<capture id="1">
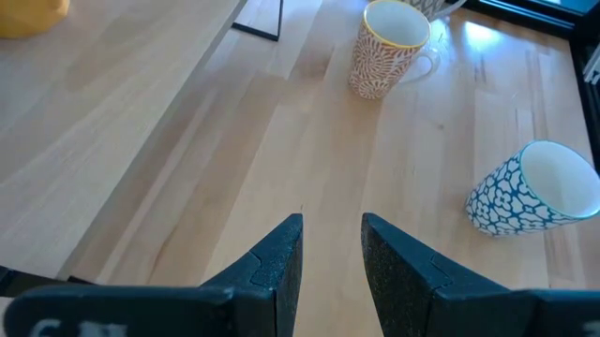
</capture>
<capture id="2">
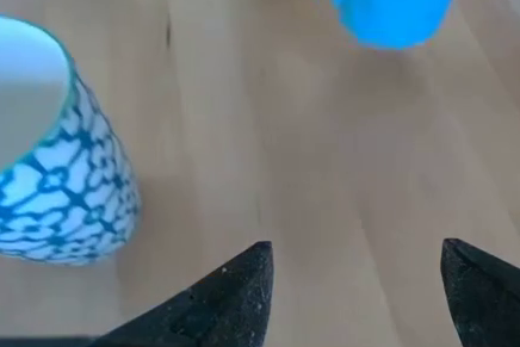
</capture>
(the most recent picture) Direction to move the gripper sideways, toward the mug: left.
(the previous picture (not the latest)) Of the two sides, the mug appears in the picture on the right.
